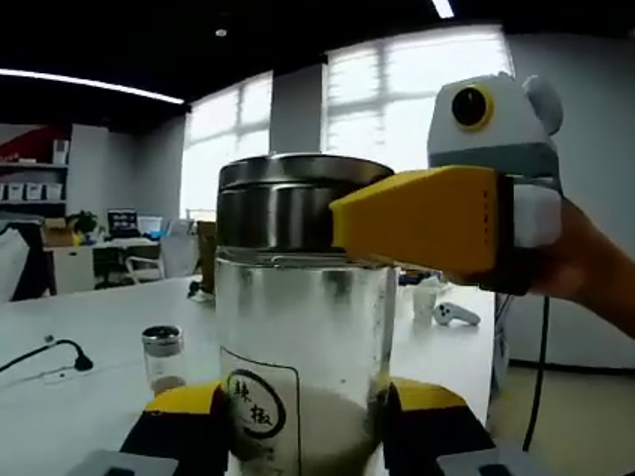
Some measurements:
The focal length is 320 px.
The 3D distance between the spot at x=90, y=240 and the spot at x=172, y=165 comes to 2.08 m.
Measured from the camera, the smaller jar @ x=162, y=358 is 0.33 m away.
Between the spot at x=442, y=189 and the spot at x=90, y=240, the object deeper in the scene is the spot at x=90, y=240.
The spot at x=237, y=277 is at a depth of 0.08 m.
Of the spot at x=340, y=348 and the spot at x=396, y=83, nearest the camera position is the spot at x=340, y=348.
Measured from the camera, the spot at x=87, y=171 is 3.94 m away.
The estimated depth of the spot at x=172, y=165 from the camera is 4.22 m.
